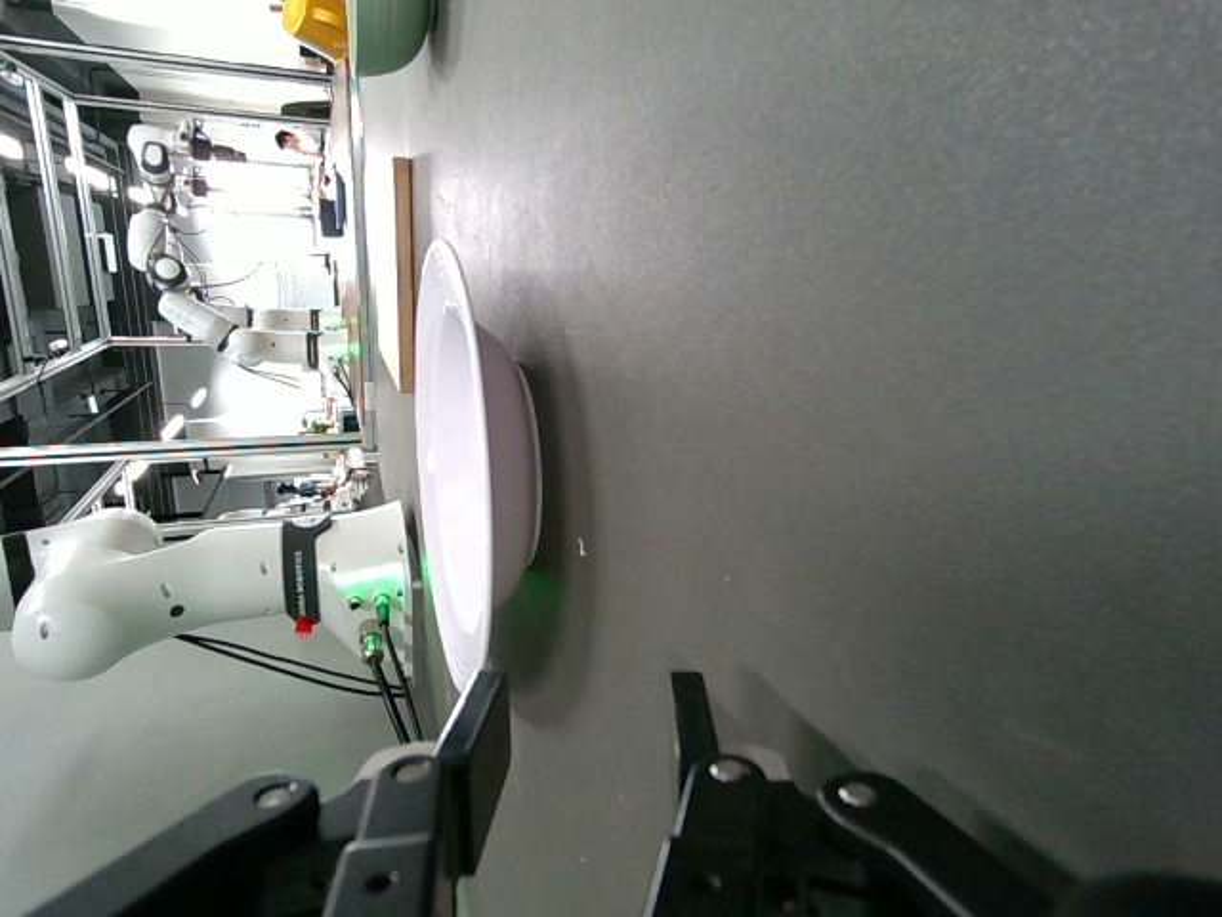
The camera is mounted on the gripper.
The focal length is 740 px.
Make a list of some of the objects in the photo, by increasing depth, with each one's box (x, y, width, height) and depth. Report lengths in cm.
white bowl: [414, 241, 128, 447]; 41.3 cm
brown wooden board: [378, 157, 36, 235]; 77.0 cm

